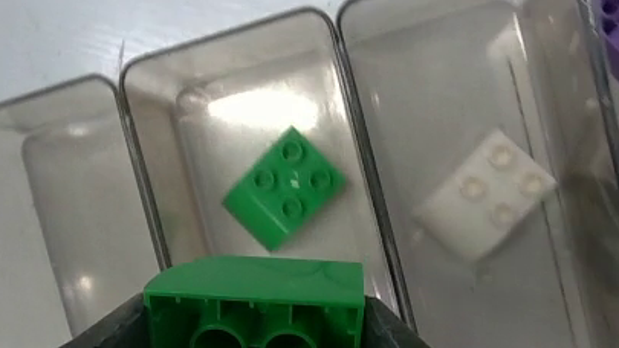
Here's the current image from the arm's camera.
In the wrist camera image, does the dark green brick at <256, 338> need to be moved right or left to be at the white brick at <482, 193>?
Right
Would carrying the white brick at <482, 193> to the dark green brick at <256, 338> move it farther from the camera or closer to the camera?
Closer
relative to the white brick at <482, 193>, is the dark green brick at <256, 338> down or up in the photo
Down
